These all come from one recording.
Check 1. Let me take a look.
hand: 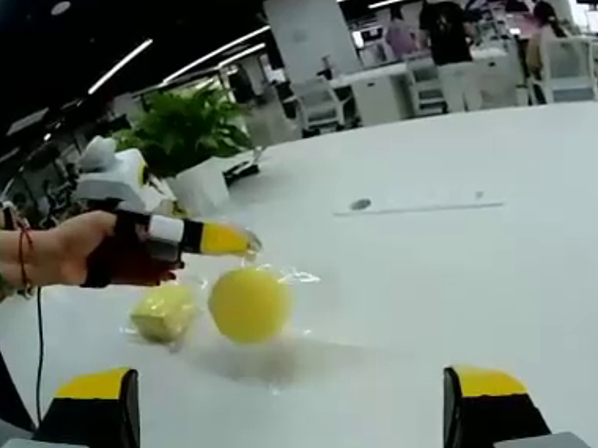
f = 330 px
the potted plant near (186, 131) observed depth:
75 cm
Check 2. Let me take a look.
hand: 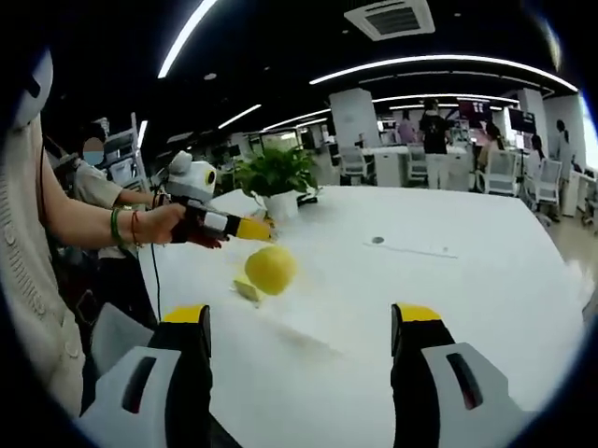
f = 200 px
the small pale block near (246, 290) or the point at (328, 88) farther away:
the point at (328, 88)
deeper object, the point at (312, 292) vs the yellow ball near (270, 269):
the point at (312, 292)
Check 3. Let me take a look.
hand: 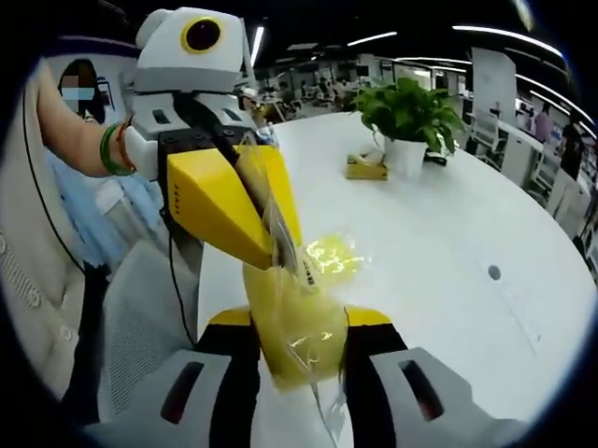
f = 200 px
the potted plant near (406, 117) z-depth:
42 cm
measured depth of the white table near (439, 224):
40 cm
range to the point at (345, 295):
32 cm
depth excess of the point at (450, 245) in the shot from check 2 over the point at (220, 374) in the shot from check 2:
19 cm
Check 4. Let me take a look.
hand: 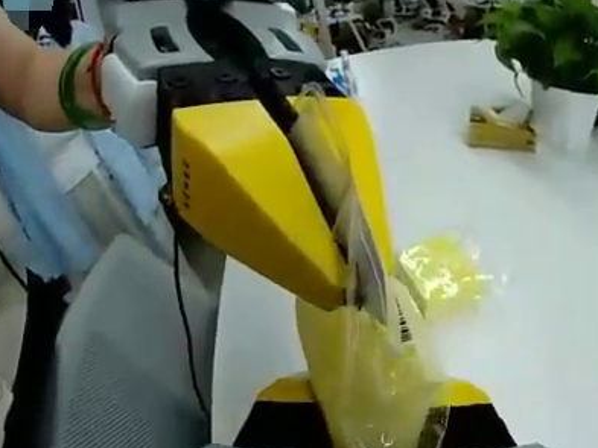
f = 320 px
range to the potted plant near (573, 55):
30 cm
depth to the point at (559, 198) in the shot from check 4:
37 cm
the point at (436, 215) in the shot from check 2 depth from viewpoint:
63 cm
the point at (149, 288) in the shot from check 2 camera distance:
52 cm
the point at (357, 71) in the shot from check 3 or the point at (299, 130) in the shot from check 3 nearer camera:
the point at (299, 130) in the shot from check 3
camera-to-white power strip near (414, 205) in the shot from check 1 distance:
53 cm
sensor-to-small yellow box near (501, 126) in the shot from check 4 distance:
48 cm
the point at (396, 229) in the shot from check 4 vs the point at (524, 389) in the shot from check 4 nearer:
the point at (524, 389) in the shot from check 4
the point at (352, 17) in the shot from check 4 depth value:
455 cm
